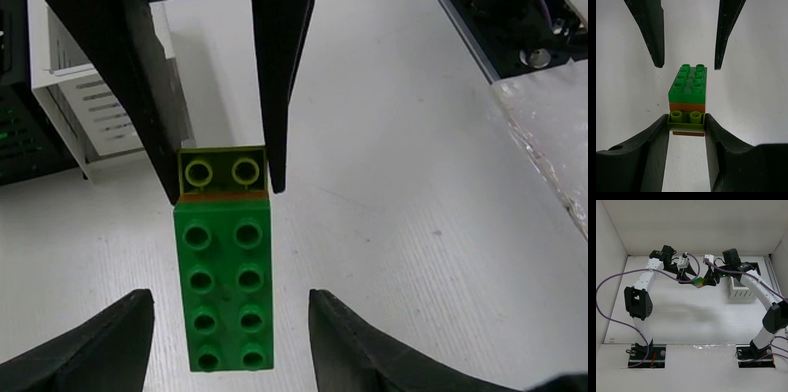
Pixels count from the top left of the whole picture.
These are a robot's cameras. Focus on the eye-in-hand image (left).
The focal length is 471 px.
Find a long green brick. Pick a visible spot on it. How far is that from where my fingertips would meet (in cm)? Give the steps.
Where the fingertips would meet: pixel (227, 300), depth ≈ 14.9 cm
Long green brick: pixel (223, 295), depth ≈ 16.0 cm
Ahead = object depth - fingertip depth = 16.0 - 14.9 = 1.1 cm
Right of the fingertips ≈ -0.2 cm
Down from the fingertips ≈ 0.0 cm
Distance = √(ahead² + right² + down²) = √(1.1² + (-0.2)² + 0.0²) = 1.1 cm
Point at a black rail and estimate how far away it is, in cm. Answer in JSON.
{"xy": [530, 26], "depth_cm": 49.1}
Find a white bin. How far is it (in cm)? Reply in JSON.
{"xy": [100, 111], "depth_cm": 38.6}
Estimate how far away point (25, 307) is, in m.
0.406
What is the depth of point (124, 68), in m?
0.136
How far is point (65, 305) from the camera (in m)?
0.404
